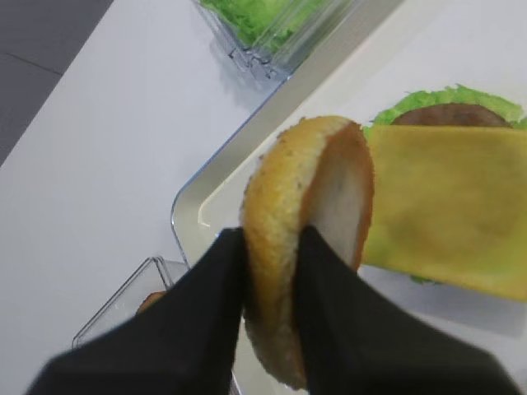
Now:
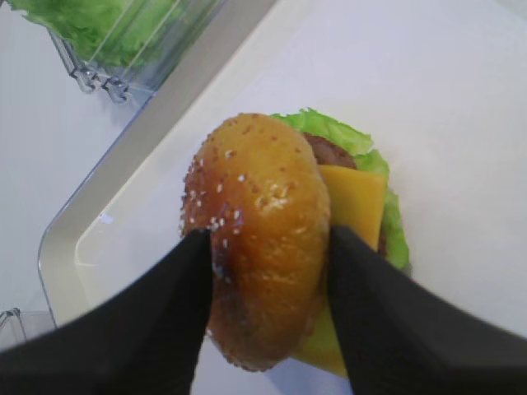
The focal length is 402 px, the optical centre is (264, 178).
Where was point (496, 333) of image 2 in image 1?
on the gripper
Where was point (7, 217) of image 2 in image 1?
[123, 187]
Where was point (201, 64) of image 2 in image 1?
[335, 51]
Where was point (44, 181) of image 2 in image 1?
[162, 155]
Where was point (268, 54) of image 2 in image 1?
[399, 42]
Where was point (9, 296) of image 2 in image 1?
[125, 255]
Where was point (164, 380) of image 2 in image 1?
on the gripper
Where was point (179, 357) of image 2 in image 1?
on the gripper
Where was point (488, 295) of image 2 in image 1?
out of view
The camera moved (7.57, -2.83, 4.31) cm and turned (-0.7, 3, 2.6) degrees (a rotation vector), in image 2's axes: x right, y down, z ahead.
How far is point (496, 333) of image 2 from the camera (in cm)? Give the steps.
In image 1: it moves with the camera, so can't triangulate
Depth ≈ 6.3 cm
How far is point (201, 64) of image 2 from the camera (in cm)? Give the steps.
In image 1: (335, 51)
Lens distortion: small
With the camera's turn undone = (335, 51) rotated by (0.7, -3, -2.6) degrees = (308, 44)
Disparity in x = 308 - 201 = 107 px
Pixels from centre = 308 - 264 = 44 px
Depth = (focal length × move right - pixels from centre × move ahead) / disparity = (402 × 7.57 - 44 × 4.31) / 107 = (3043.14 - 189.64) / 107 = 2853.5 / 107 = 26.7 cm
